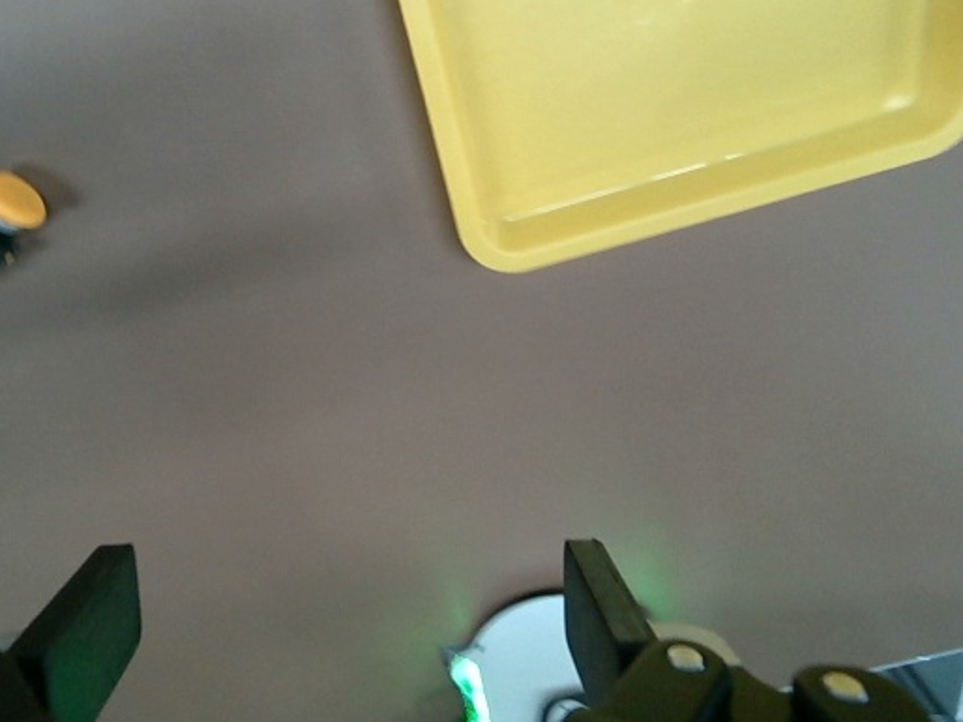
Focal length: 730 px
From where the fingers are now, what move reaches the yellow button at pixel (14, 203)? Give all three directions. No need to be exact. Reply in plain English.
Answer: Looks like 210 millimetres to the left, 81 millimetres up and 267 millimetres forward.
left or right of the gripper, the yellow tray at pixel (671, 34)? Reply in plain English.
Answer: I'm going with right.
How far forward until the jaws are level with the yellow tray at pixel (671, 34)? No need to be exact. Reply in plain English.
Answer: 287 millimetres along the approach axis.
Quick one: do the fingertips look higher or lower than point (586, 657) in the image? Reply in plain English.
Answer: In the image, the fingertips appear higher than point (586, 657).
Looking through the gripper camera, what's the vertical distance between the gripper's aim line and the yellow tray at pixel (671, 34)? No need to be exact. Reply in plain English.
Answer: 181 millimetres up.
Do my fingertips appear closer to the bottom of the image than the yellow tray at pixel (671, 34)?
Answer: Yes.
